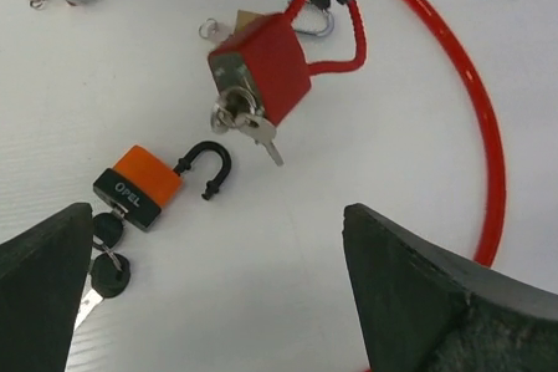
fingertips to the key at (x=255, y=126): 4cm
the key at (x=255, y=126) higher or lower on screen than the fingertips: higher
